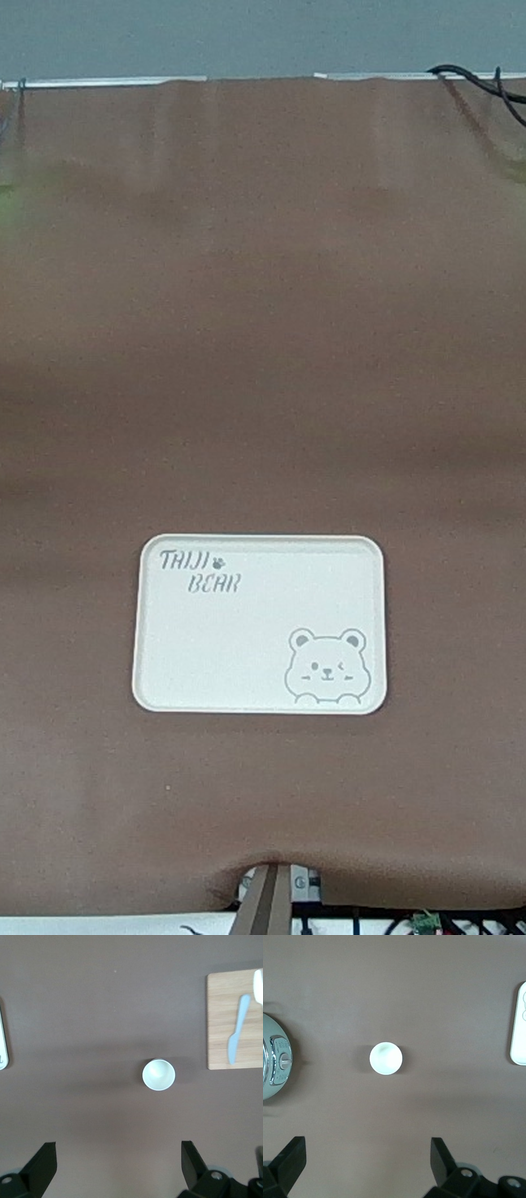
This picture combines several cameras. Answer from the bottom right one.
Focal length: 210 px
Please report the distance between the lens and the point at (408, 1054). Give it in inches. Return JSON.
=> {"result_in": 23.1}
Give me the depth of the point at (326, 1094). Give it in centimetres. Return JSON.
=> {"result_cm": 59.2}
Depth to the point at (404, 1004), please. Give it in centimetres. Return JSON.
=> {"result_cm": 57.2}
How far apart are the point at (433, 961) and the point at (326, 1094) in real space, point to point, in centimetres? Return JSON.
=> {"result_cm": 46.1}
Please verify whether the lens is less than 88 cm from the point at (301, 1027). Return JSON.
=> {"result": true}
